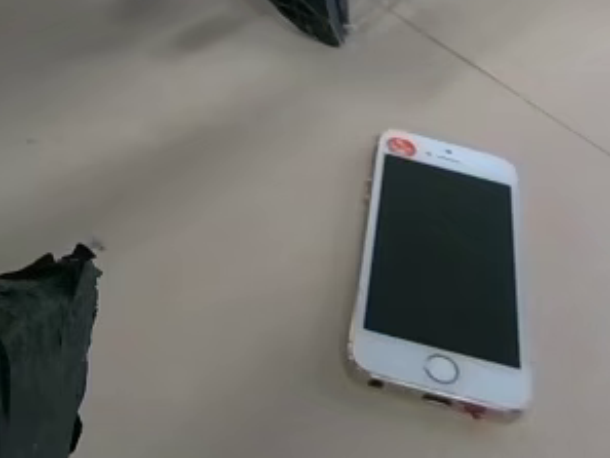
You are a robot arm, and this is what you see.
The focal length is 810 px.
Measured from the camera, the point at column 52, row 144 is 268 mm away.
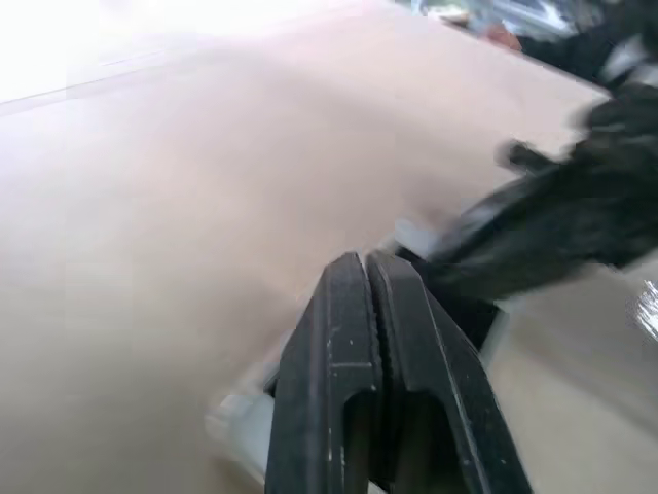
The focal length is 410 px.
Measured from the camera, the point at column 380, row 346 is 65 mm away.
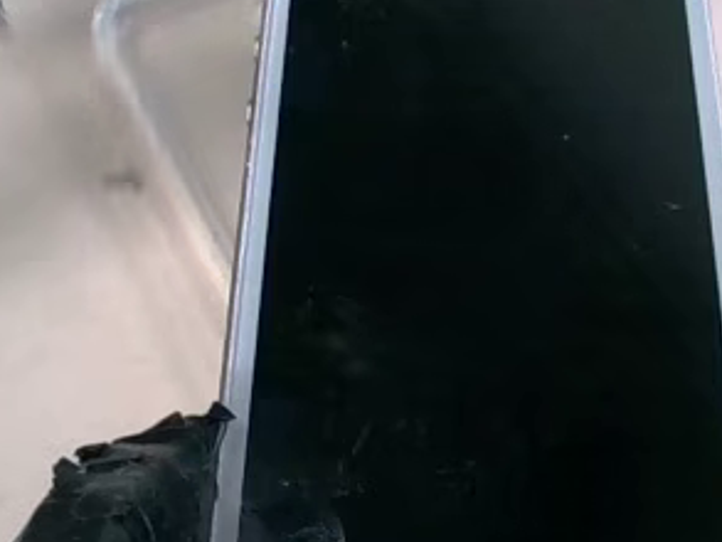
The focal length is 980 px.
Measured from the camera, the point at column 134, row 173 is 201 mm away.
